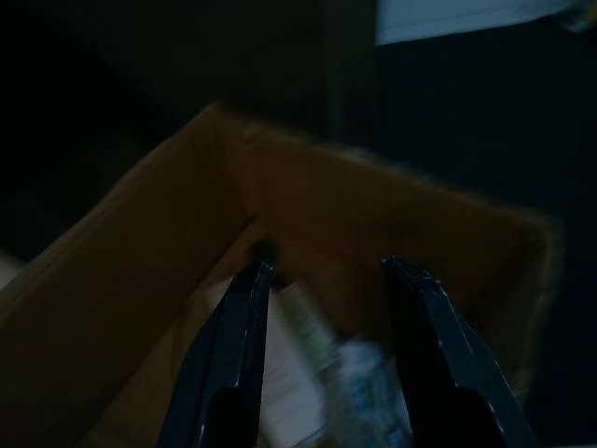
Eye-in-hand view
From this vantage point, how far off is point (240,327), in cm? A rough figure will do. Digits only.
8
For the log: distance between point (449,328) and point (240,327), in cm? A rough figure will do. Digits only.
4
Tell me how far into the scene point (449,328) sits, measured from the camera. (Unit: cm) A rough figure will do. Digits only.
8
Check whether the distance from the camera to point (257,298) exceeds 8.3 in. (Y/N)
N
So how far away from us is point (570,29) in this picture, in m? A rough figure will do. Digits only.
1.09
